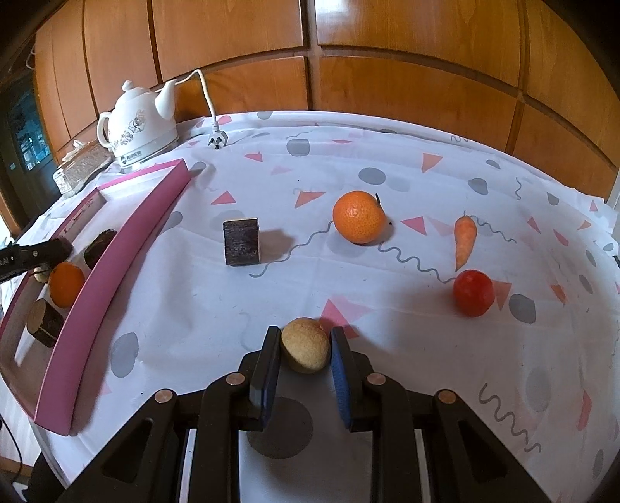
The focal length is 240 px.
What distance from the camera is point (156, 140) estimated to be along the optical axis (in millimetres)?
344

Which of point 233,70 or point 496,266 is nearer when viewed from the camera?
point 496,266

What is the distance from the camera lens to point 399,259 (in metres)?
0.163

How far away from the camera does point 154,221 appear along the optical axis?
0.615 feet

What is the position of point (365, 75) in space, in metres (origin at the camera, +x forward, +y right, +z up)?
(0.289, 0.103, 0.326)

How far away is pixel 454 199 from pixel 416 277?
13.4 centimetres

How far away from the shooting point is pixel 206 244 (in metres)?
0.175

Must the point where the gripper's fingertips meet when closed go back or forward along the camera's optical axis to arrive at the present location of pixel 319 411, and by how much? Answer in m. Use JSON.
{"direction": "back", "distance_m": 0.033}

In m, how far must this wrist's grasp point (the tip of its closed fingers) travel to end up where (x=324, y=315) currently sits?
0.016

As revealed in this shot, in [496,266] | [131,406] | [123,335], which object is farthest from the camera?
[496,266]

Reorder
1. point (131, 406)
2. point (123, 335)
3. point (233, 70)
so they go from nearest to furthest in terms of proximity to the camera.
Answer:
point (131, 406), point (123, 335), point (233, 70)

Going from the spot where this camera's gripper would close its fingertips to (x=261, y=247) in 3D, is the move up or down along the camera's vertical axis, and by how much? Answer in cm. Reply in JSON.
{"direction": "up", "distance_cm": 5.3}

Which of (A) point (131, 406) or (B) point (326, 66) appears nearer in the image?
(A) point (131, 406)

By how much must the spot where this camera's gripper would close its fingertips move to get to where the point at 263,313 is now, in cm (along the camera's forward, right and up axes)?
(0.6, -2.5, 1.2)

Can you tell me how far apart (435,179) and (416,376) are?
0.225 m

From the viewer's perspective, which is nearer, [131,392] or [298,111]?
[131,392]

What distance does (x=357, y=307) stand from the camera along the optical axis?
0.137m

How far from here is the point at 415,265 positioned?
158 mm

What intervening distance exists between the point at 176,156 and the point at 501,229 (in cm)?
42.0

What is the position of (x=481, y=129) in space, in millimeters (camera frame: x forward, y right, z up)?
(275, 309, 246)

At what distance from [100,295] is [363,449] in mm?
186

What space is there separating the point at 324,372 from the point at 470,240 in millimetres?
153

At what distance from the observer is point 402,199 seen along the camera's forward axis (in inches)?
8.45

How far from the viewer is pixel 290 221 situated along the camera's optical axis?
19.3 cm

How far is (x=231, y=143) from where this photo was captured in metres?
0.350

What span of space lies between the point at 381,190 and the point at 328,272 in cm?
12.5

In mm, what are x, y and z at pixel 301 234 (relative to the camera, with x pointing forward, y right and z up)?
(182, -2, 27)
